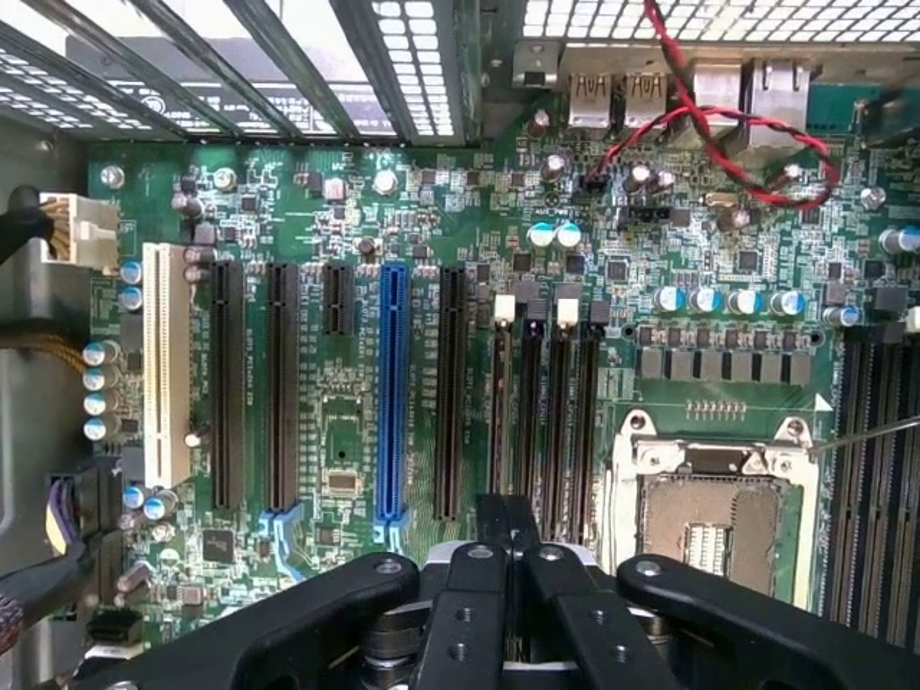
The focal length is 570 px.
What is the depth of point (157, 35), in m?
0.125
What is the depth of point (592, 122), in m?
0.181
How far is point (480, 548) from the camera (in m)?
0.116
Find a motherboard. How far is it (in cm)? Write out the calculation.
Location: (355, 338)
Edge pixels: (89, 384), (842, 347)
Size in the image = √((842 - 89)² + (384 - 347)²) = 754 px
Actual size ≈ 27.1 cm
Depth = focal length · actual size / size in the image = 570 · 27.1 / 754 = 20.5 cm
